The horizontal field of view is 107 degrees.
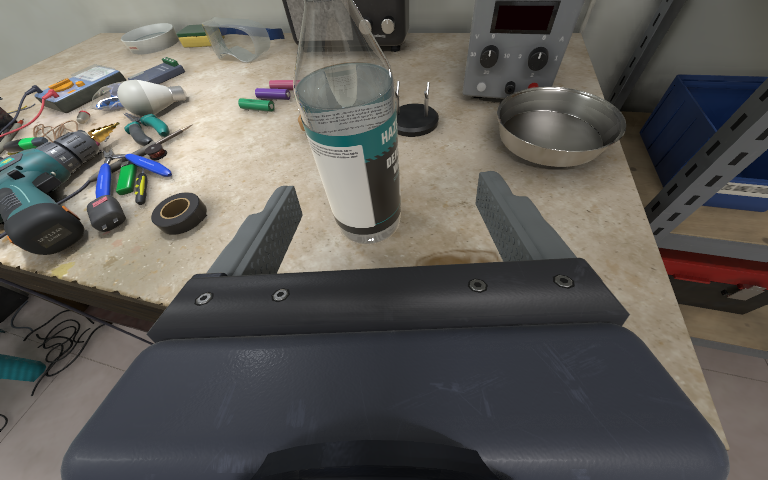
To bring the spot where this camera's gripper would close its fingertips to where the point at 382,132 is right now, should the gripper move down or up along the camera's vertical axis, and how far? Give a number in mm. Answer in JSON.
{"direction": "up", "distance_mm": 56}

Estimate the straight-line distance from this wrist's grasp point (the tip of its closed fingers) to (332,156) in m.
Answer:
0.084

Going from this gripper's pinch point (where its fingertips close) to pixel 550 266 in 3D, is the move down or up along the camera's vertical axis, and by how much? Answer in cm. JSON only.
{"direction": "down", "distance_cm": 3.3}

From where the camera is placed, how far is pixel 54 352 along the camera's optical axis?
3.108 feet

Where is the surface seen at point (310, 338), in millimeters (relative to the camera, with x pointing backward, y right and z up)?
(-63, -16, -22)

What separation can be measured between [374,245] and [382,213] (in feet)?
0.165

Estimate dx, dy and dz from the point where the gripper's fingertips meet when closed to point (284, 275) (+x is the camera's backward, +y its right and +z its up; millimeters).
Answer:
(82, -29, -36)

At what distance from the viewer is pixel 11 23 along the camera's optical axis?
3.229 ft

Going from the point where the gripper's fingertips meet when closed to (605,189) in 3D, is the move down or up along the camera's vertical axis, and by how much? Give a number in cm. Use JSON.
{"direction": "up", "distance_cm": 3.5}

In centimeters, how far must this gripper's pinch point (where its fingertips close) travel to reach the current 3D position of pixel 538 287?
10.6

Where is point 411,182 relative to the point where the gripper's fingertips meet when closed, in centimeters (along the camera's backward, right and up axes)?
(-21.3, 3.5, 5.0)

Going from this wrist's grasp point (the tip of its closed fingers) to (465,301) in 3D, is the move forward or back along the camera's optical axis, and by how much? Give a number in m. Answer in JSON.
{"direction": "back", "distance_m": 0.094}

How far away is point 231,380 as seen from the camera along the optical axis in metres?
0.056

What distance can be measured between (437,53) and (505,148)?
13.48 inches

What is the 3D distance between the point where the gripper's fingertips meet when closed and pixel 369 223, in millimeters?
125

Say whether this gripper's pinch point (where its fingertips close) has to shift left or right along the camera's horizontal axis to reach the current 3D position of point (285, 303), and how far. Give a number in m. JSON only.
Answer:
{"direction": "left", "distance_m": 0.026}

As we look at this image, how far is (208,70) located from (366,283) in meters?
0.806

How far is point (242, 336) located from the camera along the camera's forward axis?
0.067 meters

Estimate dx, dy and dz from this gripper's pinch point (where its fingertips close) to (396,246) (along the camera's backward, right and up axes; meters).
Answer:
(-0.154, 0.013, -0.033)

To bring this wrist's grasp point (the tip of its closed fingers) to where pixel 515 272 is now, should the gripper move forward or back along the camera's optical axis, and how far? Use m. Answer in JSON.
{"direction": "back", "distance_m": 0.088}
